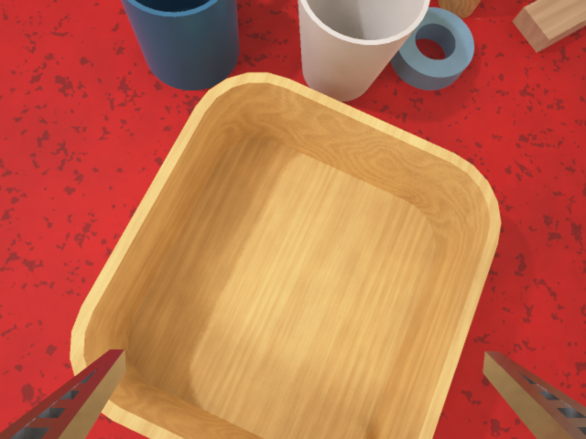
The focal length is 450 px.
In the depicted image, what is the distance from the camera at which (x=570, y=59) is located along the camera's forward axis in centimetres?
37.4

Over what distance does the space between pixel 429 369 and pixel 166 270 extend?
0.581 ft

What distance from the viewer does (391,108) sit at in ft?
1.151

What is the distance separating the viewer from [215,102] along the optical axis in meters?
0.256

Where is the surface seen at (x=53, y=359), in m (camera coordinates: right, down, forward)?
(-0.153, 0.090, 0.289)

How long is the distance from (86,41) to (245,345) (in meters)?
0.257

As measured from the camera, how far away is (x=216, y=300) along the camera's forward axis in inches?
11.93

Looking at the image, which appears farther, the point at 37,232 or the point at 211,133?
the point at 37,232

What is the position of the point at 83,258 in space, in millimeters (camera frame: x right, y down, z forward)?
(-142, 26, 306)

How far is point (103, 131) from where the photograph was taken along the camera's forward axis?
0.328 m

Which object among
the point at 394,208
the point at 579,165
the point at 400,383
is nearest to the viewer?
the point at 400,383

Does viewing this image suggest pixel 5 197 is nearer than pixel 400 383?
No

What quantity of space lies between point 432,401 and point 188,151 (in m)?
0.183

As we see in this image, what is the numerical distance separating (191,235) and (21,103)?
160mm

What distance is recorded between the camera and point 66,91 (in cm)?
33.3

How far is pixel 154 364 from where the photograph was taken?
0.953ft

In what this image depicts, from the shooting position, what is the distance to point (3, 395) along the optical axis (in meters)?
0.282
